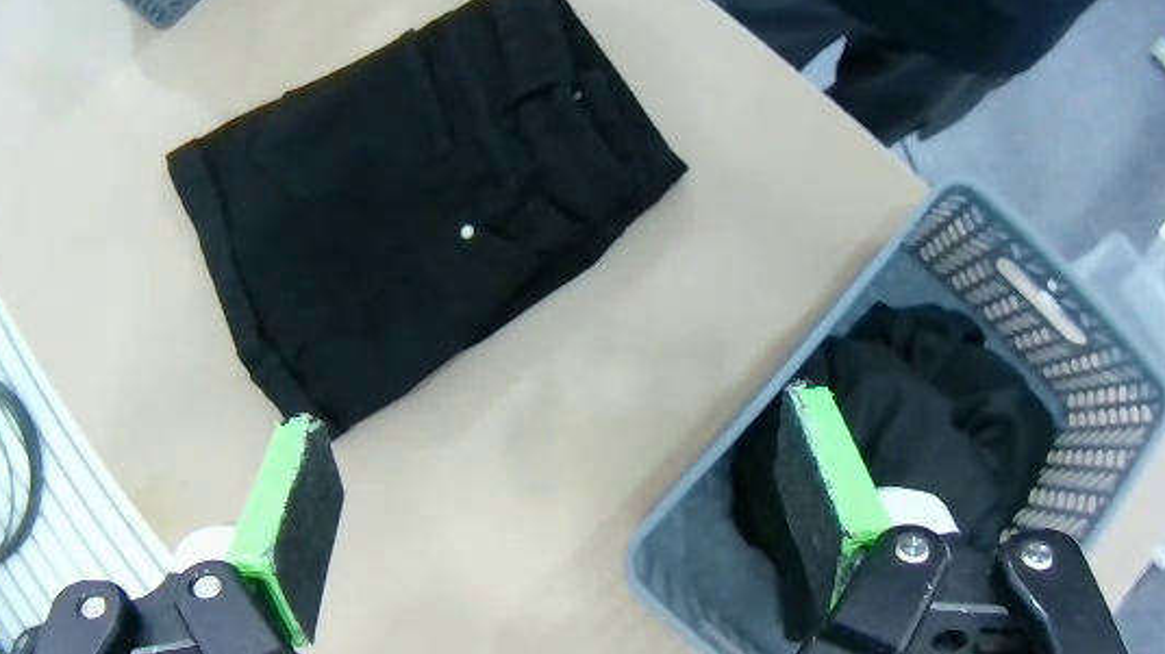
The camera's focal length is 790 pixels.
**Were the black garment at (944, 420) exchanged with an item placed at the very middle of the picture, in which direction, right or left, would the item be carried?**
right

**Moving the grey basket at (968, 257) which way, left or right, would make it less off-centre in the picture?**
left

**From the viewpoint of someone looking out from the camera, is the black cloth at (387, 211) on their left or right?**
left

